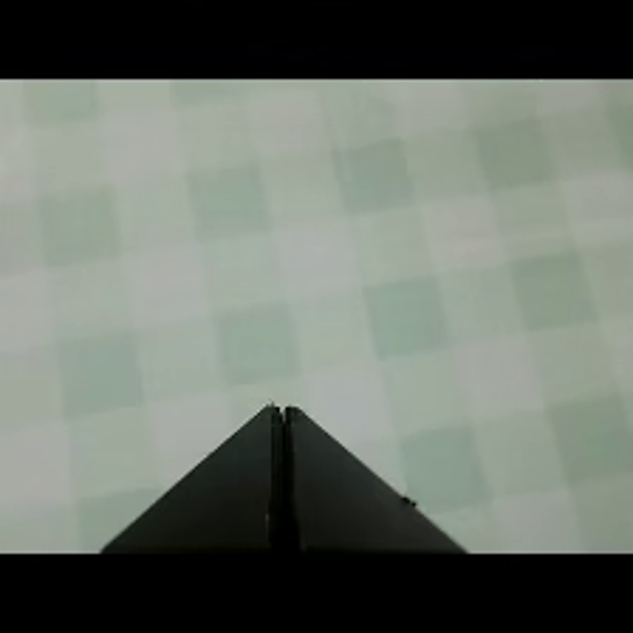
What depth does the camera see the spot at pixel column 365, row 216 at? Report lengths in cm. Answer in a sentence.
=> Its depth is about 35.5 cm.
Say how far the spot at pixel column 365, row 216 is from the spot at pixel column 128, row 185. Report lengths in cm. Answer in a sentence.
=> The distance is about 12.5 cm.
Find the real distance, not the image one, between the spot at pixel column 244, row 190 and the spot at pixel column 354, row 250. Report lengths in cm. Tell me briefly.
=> Somewhere around 6.6 cm.
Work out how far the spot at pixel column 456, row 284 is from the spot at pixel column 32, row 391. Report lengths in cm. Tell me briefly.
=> 21.8 cm
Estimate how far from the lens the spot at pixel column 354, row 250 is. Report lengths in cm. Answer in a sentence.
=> The depth is 35.1 cm.
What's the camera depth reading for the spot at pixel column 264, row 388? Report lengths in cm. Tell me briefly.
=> 33.4 cm, roughly.
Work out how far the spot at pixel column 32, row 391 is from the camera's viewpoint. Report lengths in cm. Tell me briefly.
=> 32.9 cm from the camera.
